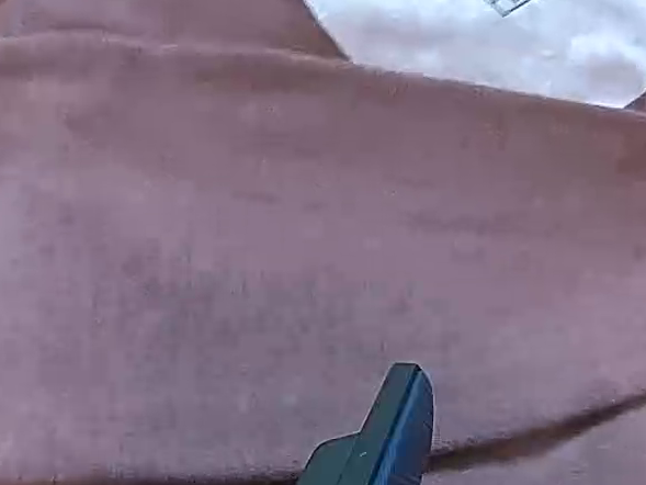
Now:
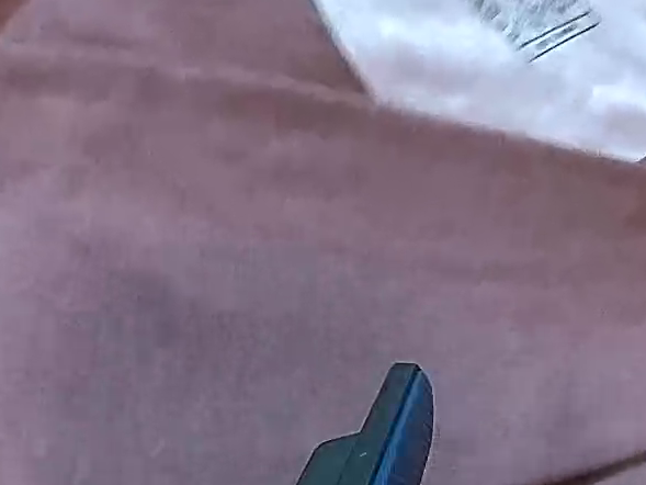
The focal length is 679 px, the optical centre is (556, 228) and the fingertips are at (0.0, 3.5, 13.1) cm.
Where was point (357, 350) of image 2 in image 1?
[342, 304]
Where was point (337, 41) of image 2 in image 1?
[309, 8]
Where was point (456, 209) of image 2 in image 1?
[438, 163]
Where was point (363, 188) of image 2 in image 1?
[342, 147]
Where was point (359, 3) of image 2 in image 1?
out of view
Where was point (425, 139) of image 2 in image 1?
[402, 98]
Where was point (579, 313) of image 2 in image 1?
[569, 260]
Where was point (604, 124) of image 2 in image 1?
[586, 73]
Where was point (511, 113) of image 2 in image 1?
[489, 67]
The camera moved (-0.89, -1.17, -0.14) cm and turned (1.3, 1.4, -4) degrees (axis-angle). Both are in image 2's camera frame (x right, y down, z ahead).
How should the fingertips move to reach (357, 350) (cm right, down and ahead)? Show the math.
Same point in image 1: (342, 304)
Lens distortion: small
Without the rotation = (342, 304) rotated by (-1.3, -1.4, 4) degrees = (318, 304)
Parallax in y = 304 - 350 = -46 px
Pixels from centre = 304 - 228 = 76 px
Depth = (focal length * move down - pixels from centre * move ahead) / parallax = (679 * (-1.17) - 76 * (-0.14)) / (-46) = (-794.43 - (-10.64)) / (-46) = -783.79 / (-46) = 17.0 cm
Right of the camera: about -5.2 cm
Down from the camera: about 3.2 cm
Offset = (right, down, depth) - fingertips = (-5.2, 3.2, 17.0) - (0.0, 3.5, 13.1) = (-5.2, -0.3, 3.9) cm
Between the fingers? no
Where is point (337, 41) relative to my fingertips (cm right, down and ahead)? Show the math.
Same point in image 1: (309, 8)
Lens distortion: too large to triangulate
Depth: about 18.8 cm
Right of the camera: about -6.5 cm
Down from the camera: about -5.5 cm
Offset = (right, down, depth) - fingertips = (-6.5, -5.5, 18.8) - (0.0, 3.5, 13.1) = (-6.5, -9.0, 5.7) cm
Between the fingers? no
